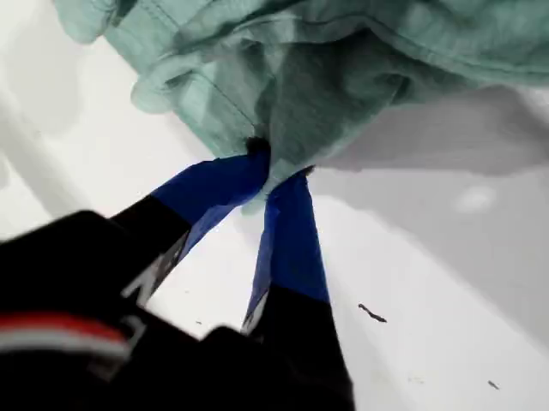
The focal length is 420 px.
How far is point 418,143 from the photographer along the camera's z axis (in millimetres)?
142

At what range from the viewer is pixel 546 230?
133 mm

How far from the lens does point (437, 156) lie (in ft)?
0.462
